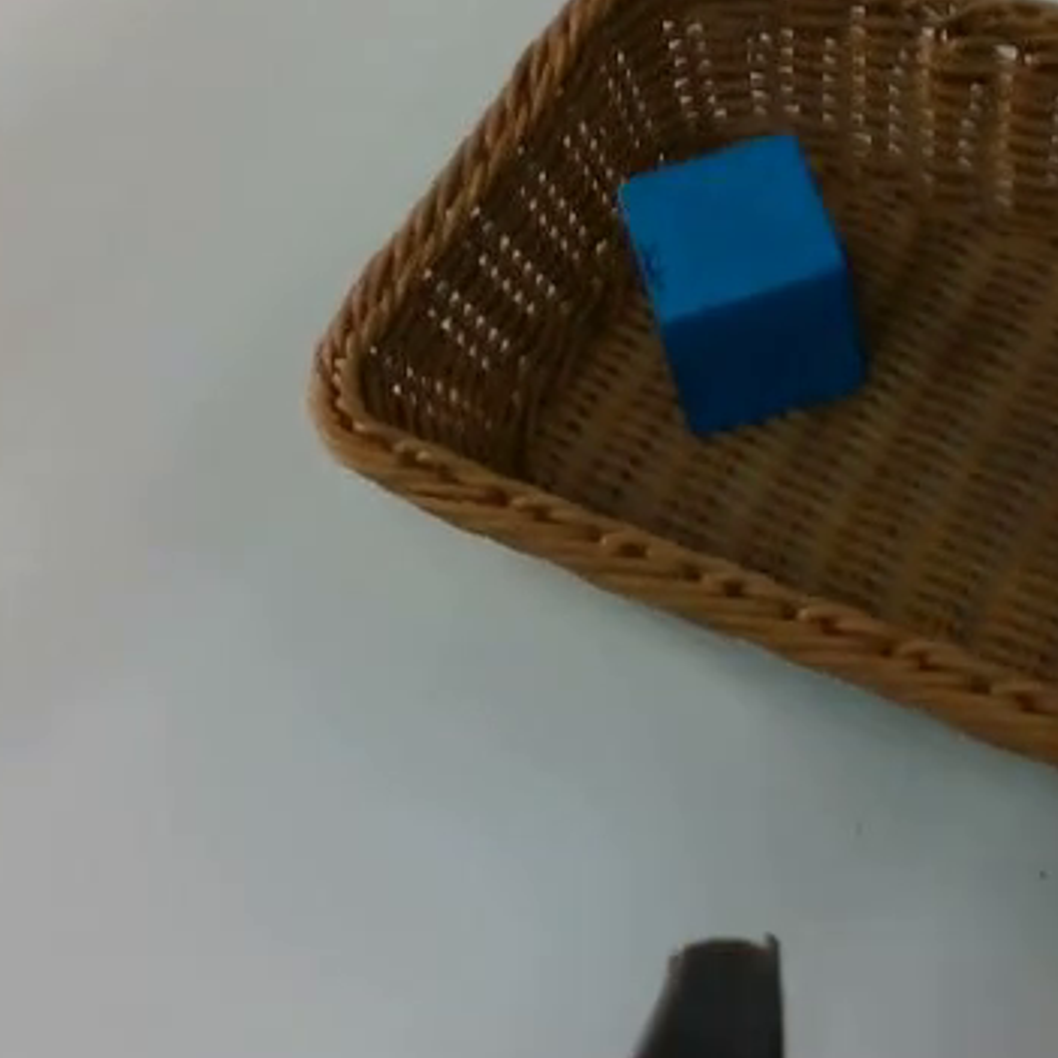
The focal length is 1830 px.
1. Tell me if the blue cube seen at (743,284) is wider than 120 mm. Yes or no?
no
2. The blue cube seen at (743,284) — how long is it? Give it in millimetres. Roughly is fine. Leave out the unit.
70
3. The basket seen at (670,568) and the blue cube seen at (743,284): distance? Give it in millimetres. Roughly is fine. Leave out the unit.
82
4. Depth reading at the basket seen at (670,568)? Give it in millimetres. Roughly is fine. Leave out the unit.
414
